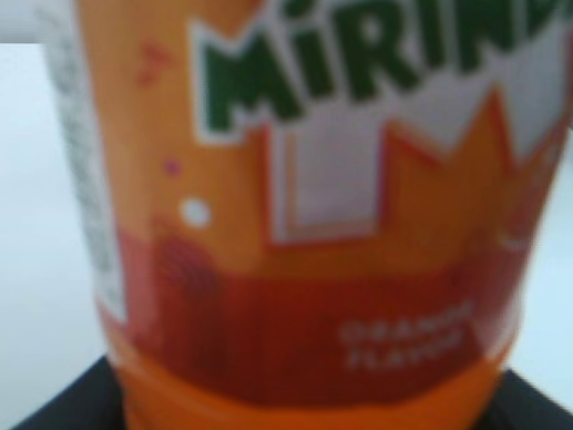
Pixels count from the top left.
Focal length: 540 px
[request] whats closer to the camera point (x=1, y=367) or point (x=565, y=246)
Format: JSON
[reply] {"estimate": "point (x=1, y=367)"}
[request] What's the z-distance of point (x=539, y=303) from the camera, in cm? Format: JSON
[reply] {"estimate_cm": 26.5}
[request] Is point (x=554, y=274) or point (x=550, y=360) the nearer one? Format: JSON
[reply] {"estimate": "point (x=550, y=360)"}
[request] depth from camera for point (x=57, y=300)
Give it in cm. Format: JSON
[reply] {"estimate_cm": 26.5}
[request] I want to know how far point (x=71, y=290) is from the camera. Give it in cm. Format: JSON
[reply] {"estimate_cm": 27.1}
